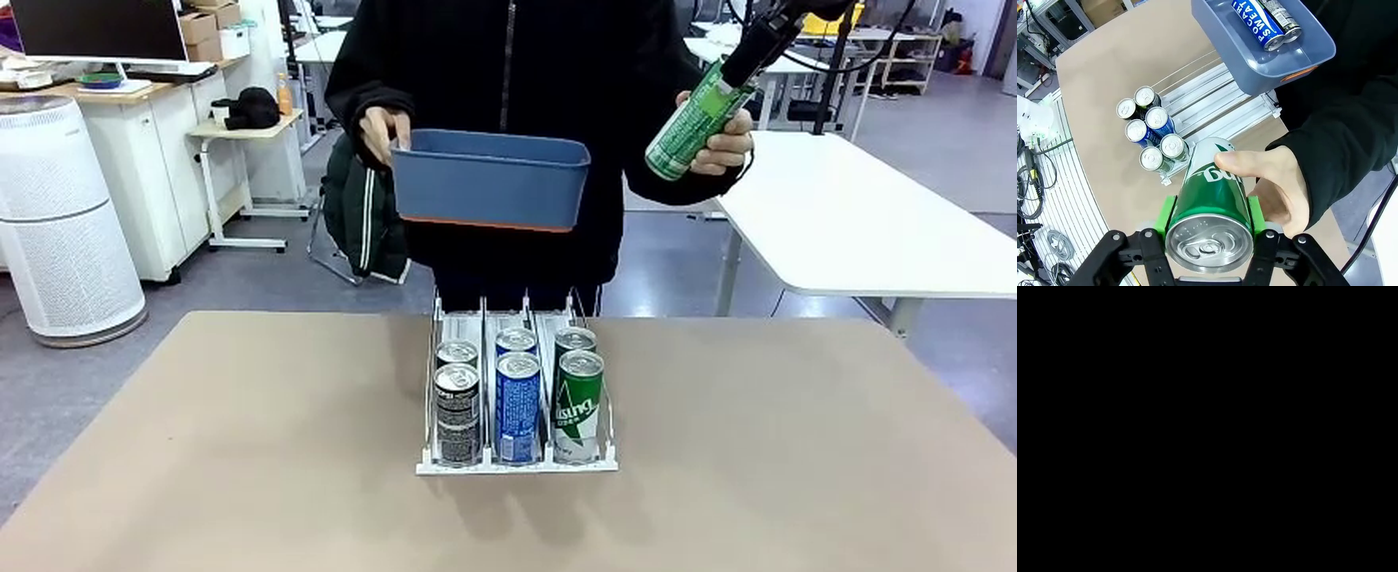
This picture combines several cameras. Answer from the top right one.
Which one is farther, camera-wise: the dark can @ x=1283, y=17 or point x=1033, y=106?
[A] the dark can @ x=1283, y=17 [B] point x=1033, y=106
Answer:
B
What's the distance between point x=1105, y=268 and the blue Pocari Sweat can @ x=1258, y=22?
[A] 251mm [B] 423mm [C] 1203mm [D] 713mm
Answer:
B
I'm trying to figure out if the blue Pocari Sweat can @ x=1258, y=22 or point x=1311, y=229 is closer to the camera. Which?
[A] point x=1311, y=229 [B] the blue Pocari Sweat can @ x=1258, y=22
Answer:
B
